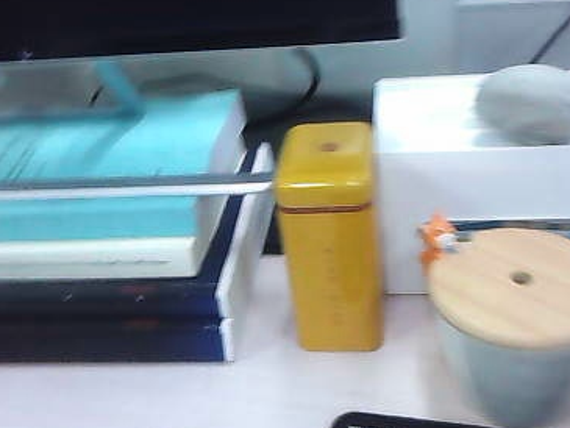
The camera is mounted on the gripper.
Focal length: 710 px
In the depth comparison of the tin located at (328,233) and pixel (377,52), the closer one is the tin located at (328,233).
